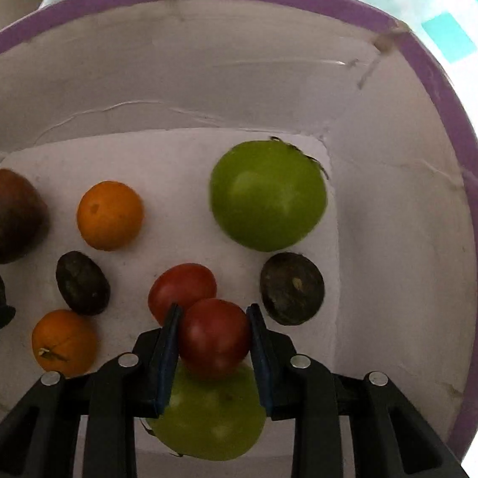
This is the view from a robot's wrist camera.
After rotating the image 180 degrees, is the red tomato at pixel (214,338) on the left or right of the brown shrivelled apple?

left

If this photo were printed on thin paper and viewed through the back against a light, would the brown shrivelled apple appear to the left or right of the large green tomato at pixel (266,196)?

right

